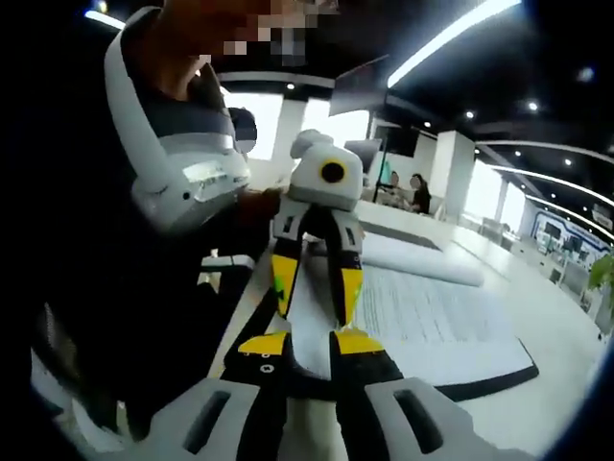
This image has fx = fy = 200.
**Question:** Say whether the document located at (432, 307) is located less than 100 millimeters from the camera that shot this. (yes/no)
**Answer:** no

**Question:** Looking at this photo, what's the depth of the surface at (376, 281)? Reply in plain English.
**Answer:** Roughly 262 millimeters.

**Question:** Compute the depth of the surface at (385, 144) in camera coordinates. Reply in plain English.
**Answer:** It's 2065 millimeters away.

**Question:** Is the surface at (279, 255) nearer to the camera than the surface at (447, 123), or the other way round? Reply in plain English.
**Answer:** Pretty sure it's the surface at (279, 255).

